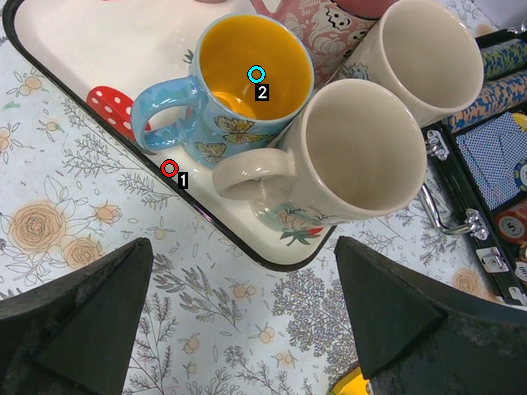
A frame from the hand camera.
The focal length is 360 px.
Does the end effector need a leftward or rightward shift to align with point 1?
left

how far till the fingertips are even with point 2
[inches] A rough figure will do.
~8 inches

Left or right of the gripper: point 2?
right

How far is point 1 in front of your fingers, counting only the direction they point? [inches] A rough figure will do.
~6 inches

